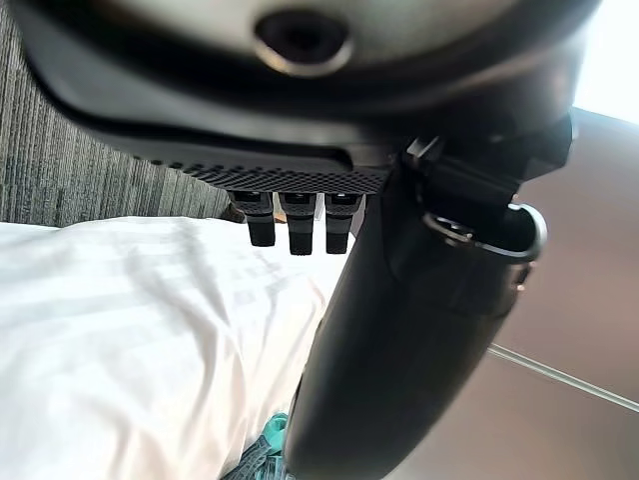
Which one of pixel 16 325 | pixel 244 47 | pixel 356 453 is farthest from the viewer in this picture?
pixel 16 325

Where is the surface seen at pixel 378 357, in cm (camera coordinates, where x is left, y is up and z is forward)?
(-0.9, -2.1, 6.1)

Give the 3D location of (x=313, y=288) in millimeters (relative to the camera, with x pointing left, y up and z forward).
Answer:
(35, -61, 506)

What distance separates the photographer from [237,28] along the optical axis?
3.9 centimetres

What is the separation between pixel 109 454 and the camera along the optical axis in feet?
0.645

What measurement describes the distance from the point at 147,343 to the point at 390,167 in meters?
0.269

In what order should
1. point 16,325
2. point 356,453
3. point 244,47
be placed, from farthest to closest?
point 16,325
point 356,453
point 244,47

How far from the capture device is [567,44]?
1.54 inches

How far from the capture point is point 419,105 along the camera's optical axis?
0.149 ft

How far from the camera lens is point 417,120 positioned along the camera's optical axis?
48 mm

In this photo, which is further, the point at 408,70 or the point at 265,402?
the point at 265,402

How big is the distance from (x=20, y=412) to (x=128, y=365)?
2.55 inches

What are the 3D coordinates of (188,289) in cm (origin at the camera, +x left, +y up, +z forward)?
(15.6, -4.0, 32.5)

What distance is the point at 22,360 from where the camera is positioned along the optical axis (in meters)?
0.191

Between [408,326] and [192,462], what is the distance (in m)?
0.311

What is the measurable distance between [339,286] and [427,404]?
31 millimetres

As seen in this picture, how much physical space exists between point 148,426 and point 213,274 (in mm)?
173

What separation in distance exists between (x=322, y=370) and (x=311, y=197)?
0.304 feet

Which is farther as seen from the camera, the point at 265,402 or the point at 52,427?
the point at 265,402

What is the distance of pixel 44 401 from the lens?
0.602 ft

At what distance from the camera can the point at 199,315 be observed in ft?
1.006

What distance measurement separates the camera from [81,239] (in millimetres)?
305

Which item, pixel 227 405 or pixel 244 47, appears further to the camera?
pixel 227 405
